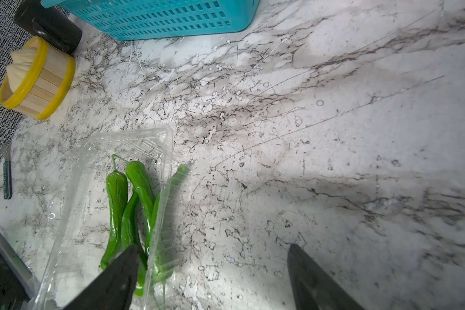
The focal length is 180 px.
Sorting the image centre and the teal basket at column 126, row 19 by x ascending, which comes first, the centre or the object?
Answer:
the object
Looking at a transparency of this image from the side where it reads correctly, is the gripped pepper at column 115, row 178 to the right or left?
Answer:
left
